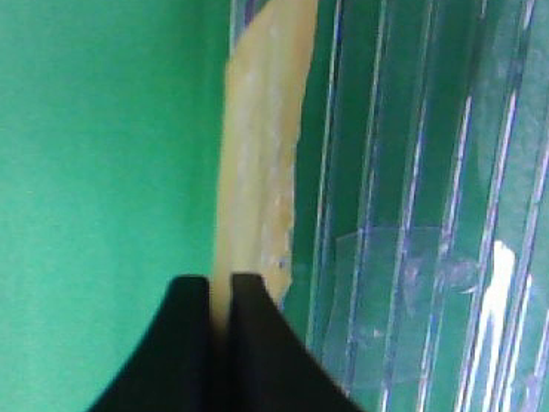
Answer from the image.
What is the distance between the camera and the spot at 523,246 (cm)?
20.7 cm
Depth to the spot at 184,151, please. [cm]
18.7 cm
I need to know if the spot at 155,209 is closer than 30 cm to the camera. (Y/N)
Y
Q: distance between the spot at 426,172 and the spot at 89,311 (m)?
0.099 m
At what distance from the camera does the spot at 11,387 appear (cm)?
21.0 cm
